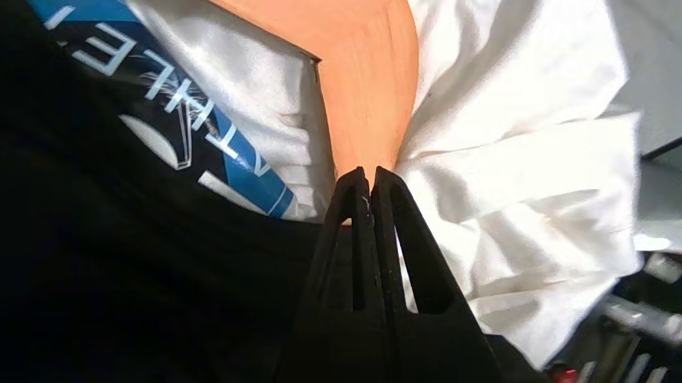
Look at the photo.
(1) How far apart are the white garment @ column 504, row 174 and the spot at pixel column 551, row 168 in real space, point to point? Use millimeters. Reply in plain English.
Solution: Measured in 3D, the distance from the white garment @ column 504, row 174 to the spot at pixel column 551, row 168 is 27 millimeters.
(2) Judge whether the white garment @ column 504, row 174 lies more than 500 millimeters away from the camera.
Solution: No.
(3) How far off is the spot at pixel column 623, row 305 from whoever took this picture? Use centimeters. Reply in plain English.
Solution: In this image, the depth of the spot at pixel column 623, row 305 is roughly 53.3 centimeters.
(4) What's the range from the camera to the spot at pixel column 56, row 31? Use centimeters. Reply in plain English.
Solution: Along the camera's viewing axis, the spot at pixel column 56, row 31 is 15.3 centimeters out.
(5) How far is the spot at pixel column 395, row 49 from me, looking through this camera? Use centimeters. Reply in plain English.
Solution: In camera coordinates, the spot at pixel column 395, row 49 has a depth of 17.4 centimeters.
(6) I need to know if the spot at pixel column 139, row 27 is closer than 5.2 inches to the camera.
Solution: No.
